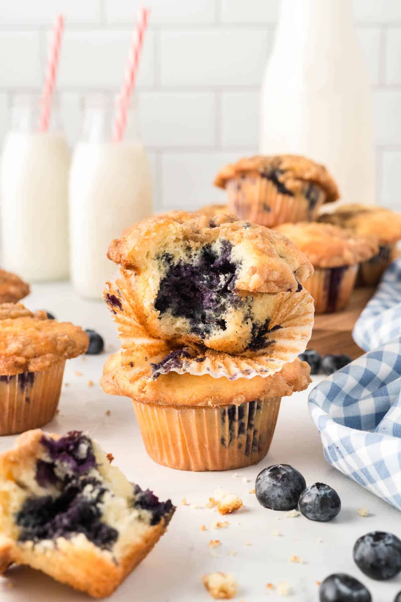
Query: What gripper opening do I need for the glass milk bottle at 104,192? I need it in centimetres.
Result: 5.4 centimetres
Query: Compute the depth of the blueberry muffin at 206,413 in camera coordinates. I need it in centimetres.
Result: 47.2 centimetres
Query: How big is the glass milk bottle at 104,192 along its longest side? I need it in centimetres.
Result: 13.3 centimetres
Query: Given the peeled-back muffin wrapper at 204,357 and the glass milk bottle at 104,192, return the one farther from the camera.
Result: the glass milk bottle
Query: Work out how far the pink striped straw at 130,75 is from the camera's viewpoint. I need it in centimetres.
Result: 72.1 centimetres
